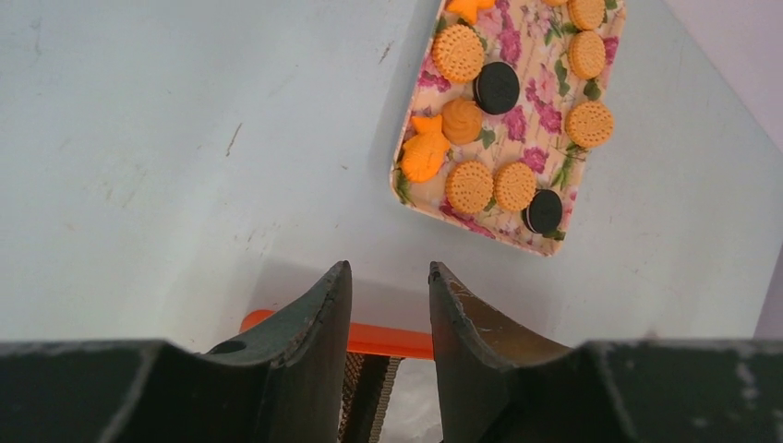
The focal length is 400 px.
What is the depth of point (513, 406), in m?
0.052
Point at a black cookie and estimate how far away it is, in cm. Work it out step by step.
Pixel: (496, 83)
Opposite edges: (496, 62), (496, 113)
Span in pixels = 113 - 62 = 51 px
Real span: about 4.5 cm
Depth = focal length * real span / span in pixels = 400 * 4.5 / 51 = 35.3 cm
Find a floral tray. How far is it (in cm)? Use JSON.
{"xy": [525, 29], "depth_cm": 38.0}
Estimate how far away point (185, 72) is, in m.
0.260
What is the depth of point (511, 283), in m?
0.408
